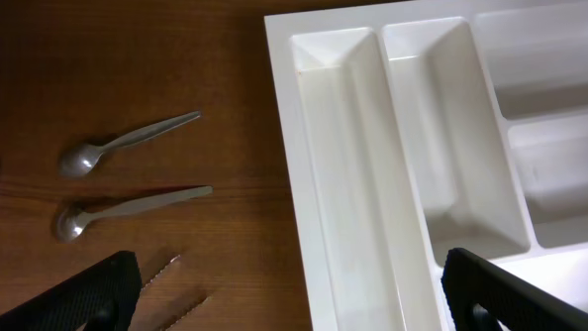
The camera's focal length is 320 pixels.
- How far ahead along the tool axis is the spoon near 78,162 from the TCP?
[a] 171 mm [b] 114 mm [c] 77 mm [d] 51 mm
- [a]
- Should the end effector go left or right so it's aligned with the spoon near 78,162?
[a] left [b] right
- [a]
